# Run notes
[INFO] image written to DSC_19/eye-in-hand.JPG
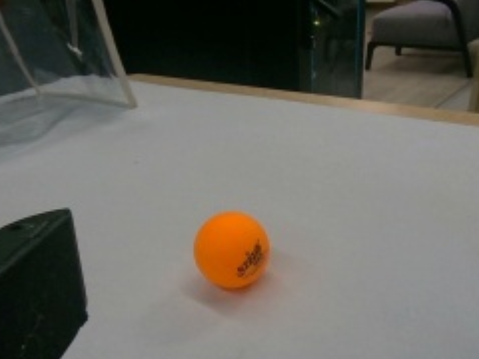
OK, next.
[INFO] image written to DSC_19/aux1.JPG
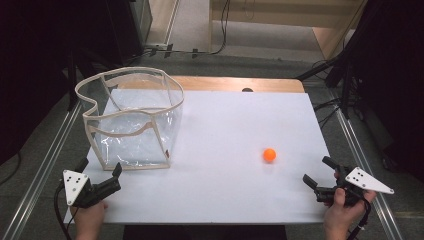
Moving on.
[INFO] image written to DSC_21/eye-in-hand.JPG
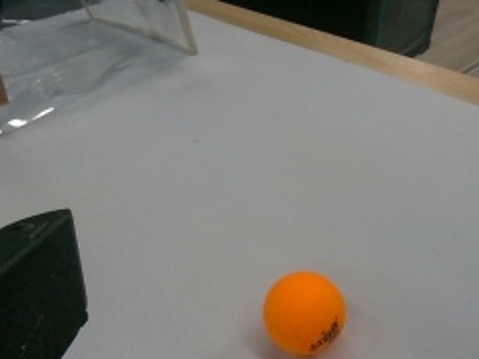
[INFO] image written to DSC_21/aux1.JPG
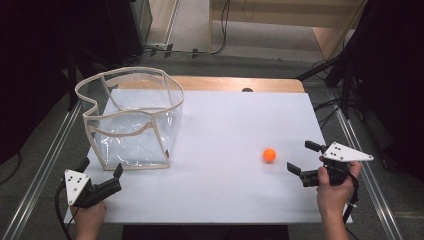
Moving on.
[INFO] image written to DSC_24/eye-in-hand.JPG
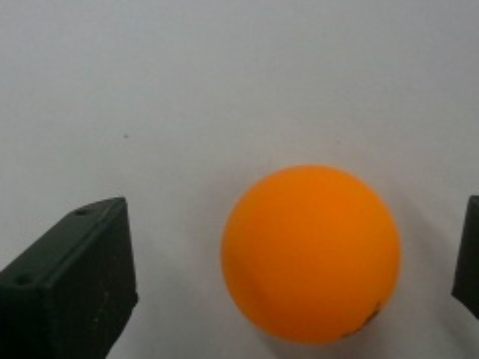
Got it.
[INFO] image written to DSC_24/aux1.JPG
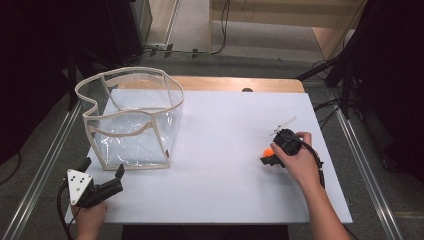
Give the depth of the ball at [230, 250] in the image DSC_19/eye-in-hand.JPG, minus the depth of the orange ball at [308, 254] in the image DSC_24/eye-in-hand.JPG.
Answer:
0.128 metres.
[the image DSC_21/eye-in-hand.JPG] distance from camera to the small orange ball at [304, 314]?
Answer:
Approximately 0.195 metres.
